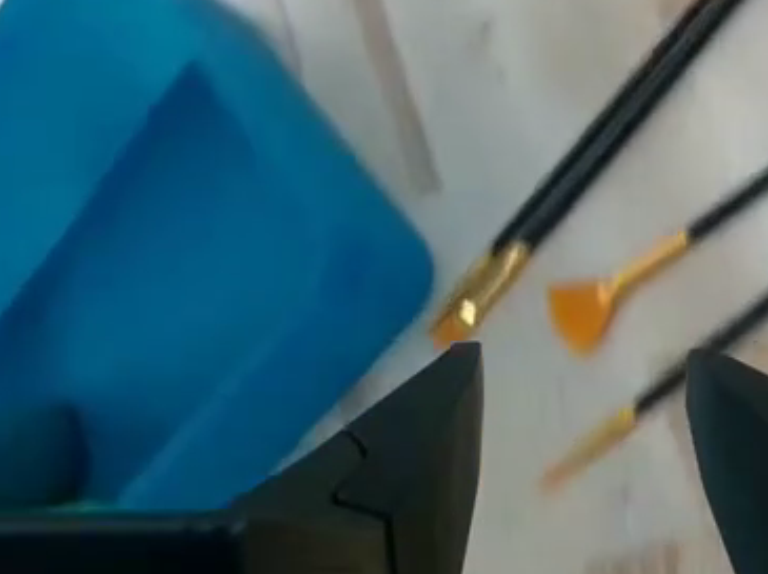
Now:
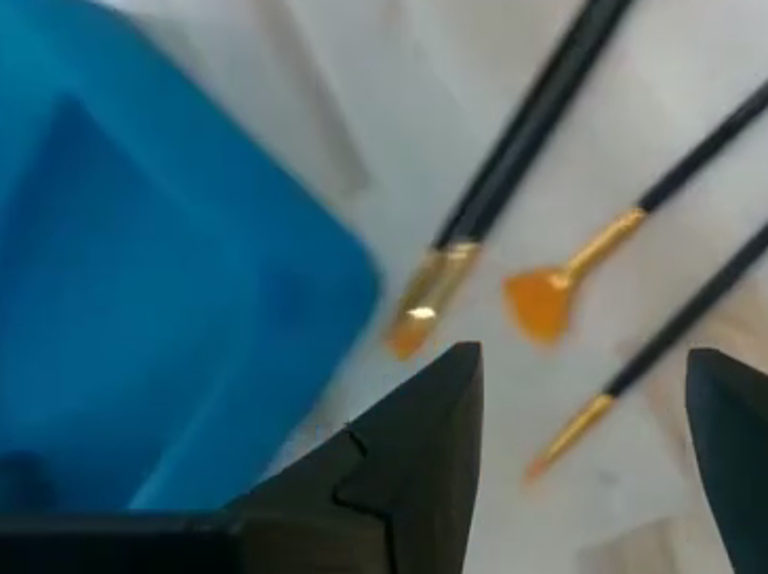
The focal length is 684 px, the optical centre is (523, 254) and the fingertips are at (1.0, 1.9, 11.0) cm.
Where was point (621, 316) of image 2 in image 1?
[658, 334]
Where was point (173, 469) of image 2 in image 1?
[200, 435]
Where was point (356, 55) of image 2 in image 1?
[443, 72]
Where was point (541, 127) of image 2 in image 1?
[607, 149]
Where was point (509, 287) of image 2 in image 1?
[554, 295]
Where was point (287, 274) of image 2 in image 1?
[348, 262]
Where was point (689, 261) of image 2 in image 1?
[729, 288]
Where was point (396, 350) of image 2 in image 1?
[437, 343]
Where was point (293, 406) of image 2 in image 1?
[332, 386]
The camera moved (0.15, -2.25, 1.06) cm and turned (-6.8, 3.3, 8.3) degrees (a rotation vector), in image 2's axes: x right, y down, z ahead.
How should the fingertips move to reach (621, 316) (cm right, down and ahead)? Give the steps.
Same point in image 1: (658, 334)
Lens distortion: small
With the camera's turn undone = (658, 334) rotated by (6.8, -3.3, -8.3) degrees = (621, 235)
Disparity in y = 235 - 316 = -81 px
Pixels from centre = 235 - 254 = -19 px
Depth = (focal length · move down - pixels from centre · move ahead) / disparity = (684 · (-2.25) - (-19) · 1.06) / (-81) = (-1539 - (-20.14)) / (-81) = -1518.86 / (-81) = 18.8 cm
Right of the camera = (x - centre x) · depth / focal length = (621 - 523) · 18.8 / 684 = 2.7 cm
Down from the camera = (y - centre y) · depth / focal length = (316 - 254) · 18.8 / 684 = 1.7 cm
From the fingertips = (right, down, depth) - fingertips = (2.7, 1.7, 18.8) - (1.0, 1.9, 11.0) = (1.7, -0.2, 7.8) cm
Between the fingers? no
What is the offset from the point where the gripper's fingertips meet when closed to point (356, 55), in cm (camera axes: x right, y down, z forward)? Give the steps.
Same point in image 1: (443, 72)
Lens distortion: small
With the camera's turn undone = (443, 72) rotated by (6.8, -3.3, -8.3) degrees = (366, -3)
Disparity in y = -3 - 55 = -58 px
Pixels from centre = -3 - 254 = -257 px
Depth = (focal length · move down - pixels from centre · move ahead) / disparity = (684 · (-2.25) - (-257) · 1.06) / (-58) = (-1539 - (-272.42)) / (-58) = -1266.58 / (-58) = 21.8 cm
Right of the camera = (x - centre x) · depth / focal length = (356 - 523) · 21.8 / 684 = -5.3 cm
Down from the camera = (y - centre y) · depth / focal length = (55 - 254) · 21.8 / 684 = -6.3 cm
From the fingertips = (right, down, depth) - fingertips = (-5.3, -6.3, 21.8) - (1.0, 1.9, 11.0) = (-6.3, -8.2, 10.8) cm
Between the fingers? no
